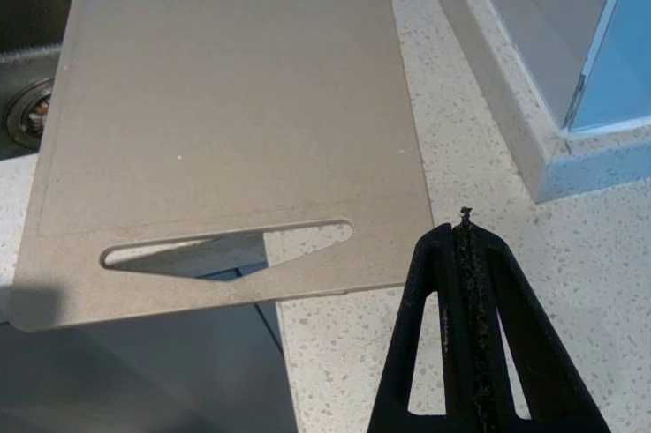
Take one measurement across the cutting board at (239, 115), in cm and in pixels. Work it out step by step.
Real size ≈ 25.6 cm
Opposite edges: (44, 139), (408, 95)
Size in pixels = √((408 - 44)² + (139 - 95)²) = 367 px
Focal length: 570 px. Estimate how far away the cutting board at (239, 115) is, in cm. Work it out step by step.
Depth = focal length × real size / size in pixels = 570 × 25.6 / 367 = 39.8 cm
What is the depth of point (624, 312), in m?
0.330
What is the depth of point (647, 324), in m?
0.325
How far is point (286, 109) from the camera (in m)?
0.405
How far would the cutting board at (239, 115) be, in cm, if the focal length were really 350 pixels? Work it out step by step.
Depth = focal length × real size / size in pixels = 350 × 25.6 / 367 = 24.4 cm
